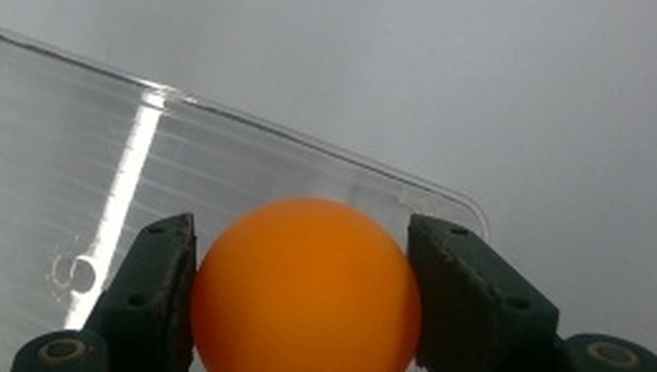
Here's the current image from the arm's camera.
viewer distance to the small orange ball at (305, 310) - 2.8 in.
distance camera to the spot at pixel (207, 56) - 8.4 in.
nearest to cam (the spot at pixel (154, 212)|the spot at pixel (250, 355)) - The spot at pixel (250, 355).
measured distance the spot at pixel (250, 355) to the small orange ball at (305, 310) - 0.4 in.
the spot at pixel (94, 257) z distance from camera - 8.5 in.
